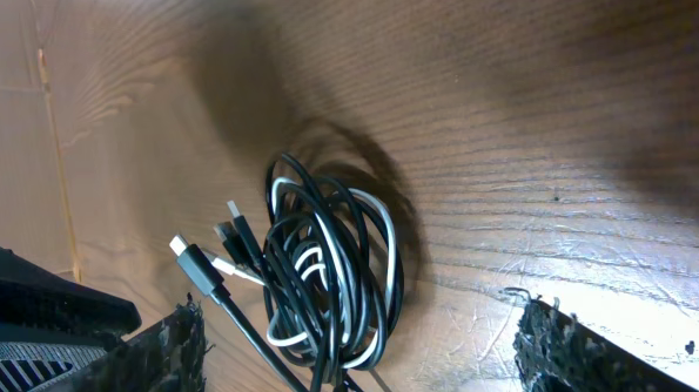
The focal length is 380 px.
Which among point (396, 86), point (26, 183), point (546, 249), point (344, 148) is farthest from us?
point (26, 183)

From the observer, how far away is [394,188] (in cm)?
18.6

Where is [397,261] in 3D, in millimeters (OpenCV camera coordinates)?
(23, 31, 182)

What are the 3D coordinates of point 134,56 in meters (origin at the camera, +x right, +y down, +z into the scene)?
(-0.234, -0.151, 0.416)

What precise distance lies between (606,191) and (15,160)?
100.1cm

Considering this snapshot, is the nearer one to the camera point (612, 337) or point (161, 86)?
point (612, 337)

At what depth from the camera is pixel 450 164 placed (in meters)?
0.163

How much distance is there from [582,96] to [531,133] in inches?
0.77

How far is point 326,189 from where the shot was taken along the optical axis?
219mm

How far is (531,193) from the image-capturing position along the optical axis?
0.461 ft

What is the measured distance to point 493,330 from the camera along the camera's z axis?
0.519ft

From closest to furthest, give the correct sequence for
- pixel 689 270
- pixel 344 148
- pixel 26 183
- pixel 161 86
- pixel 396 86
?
pixel 689 270
pixel 396 86
pixel 344 148
pixel 161 86
pixel 26 183

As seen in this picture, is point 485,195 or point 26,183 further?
point 26,183

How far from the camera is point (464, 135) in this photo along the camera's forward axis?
0.513 ft

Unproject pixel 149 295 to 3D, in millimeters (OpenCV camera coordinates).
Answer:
(-257, 128, 491)

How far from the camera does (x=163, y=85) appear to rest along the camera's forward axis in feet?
1.212

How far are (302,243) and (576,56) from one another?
0.480 ft

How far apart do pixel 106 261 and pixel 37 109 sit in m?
0.413

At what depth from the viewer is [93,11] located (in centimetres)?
49.7

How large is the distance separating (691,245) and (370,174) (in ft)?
0.417

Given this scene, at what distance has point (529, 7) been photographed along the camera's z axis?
133mm

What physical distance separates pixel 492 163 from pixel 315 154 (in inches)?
4.25
